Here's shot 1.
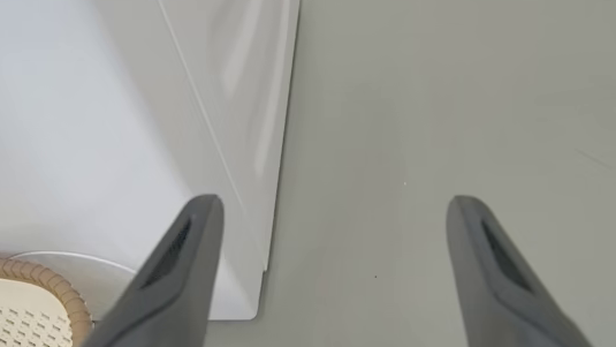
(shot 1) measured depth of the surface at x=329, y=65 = 25.1 in
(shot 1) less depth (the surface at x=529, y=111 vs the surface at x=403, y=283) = The surface at x=403, y=283
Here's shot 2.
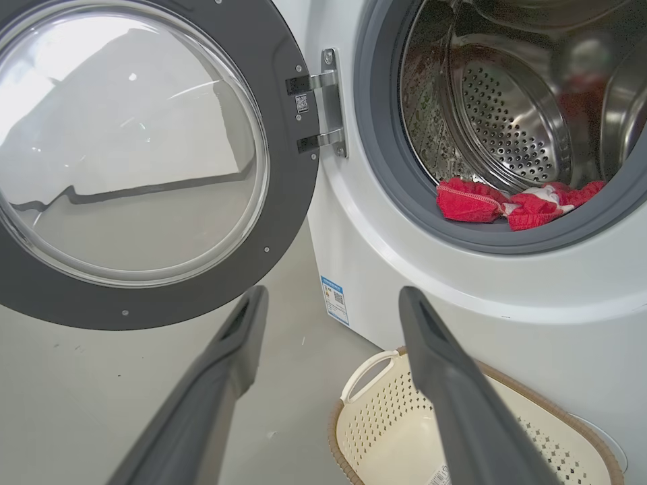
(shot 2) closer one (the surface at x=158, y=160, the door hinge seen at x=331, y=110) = The surface at x=158, y=160
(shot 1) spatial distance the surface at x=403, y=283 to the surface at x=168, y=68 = 10.8 in
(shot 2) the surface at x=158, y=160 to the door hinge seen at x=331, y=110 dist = 9.4 in
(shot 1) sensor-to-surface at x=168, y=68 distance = 10.7 in
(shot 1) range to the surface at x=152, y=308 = 3.1 in
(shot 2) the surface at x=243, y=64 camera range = 15.3 in
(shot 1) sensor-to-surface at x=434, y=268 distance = 18.2 in
